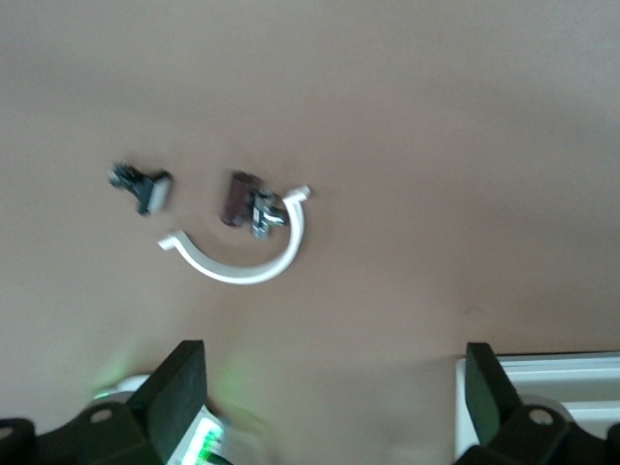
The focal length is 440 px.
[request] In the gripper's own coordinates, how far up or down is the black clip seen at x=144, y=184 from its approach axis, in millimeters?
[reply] up: 49
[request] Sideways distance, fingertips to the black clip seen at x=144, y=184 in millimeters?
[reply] left: 243
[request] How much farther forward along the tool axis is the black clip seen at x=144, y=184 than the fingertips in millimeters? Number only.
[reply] 349
